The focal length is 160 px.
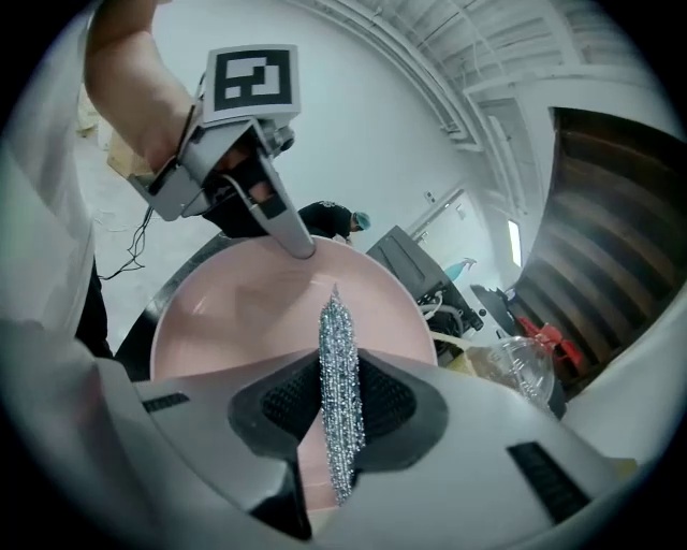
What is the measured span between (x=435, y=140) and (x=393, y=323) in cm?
245.0

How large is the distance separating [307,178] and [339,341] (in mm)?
2079

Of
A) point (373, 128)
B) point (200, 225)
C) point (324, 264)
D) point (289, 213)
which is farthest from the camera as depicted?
point (373, 128)

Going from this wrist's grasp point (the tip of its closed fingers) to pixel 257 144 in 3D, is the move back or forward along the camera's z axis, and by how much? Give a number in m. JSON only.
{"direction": "back", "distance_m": 0.019}

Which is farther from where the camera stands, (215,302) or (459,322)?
(459,322)

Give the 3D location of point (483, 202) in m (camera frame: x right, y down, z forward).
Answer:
(2.232, -1.089, 2.022)

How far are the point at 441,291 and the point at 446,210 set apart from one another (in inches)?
85.17

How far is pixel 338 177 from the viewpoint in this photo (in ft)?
5.903

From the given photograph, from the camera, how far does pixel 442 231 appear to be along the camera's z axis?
90.49 inches

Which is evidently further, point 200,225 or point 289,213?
point 200,225

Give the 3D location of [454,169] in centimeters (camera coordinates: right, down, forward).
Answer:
(150.9, -138.8, 176.3)

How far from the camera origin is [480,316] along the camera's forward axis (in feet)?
2.951

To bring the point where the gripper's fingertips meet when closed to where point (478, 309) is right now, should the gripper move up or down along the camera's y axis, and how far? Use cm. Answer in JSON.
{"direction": "down", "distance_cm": 22.5}

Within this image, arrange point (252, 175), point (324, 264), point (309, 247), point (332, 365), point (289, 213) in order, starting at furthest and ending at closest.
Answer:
1. point (324, 264)
2. point (309, 247)
3. point (289, 213)
4. point (252, 175)
5. point (332, 365)

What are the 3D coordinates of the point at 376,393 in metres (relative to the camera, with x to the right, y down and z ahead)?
(0.016, 0.064, 0.072)

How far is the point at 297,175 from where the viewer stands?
5.703 ft

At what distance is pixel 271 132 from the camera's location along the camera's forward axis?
92 mm

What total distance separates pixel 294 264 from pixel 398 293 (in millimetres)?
117

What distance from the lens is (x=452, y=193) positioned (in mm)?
1970

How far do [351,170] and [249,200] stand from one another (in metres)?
2.008

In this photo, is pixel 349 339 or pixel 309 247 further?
pixel 309 247

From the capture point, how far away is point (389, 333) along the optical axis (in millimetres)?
151

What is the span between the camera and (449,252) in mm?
2535

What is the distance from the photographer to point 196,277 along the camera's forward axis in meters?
0.121

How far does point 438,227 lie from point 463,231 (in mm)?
531

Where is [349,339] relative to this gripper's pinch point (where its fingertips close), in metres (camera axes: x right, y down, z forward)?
(0.010, -0.013, -0.017)

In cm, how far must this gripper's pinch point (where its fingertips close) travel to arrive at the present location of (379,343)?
6.0
